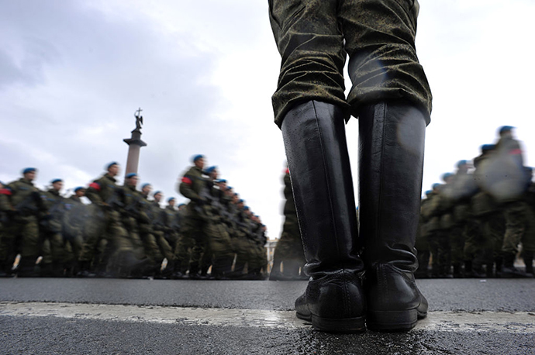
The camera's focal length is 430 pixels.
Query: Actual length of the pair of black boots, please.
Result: 39.8 cm
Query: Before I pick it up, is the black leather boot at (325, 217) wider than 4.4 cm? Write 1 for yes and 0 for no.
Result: 1
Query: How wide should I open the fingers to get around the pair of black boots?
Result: 21.2 cm
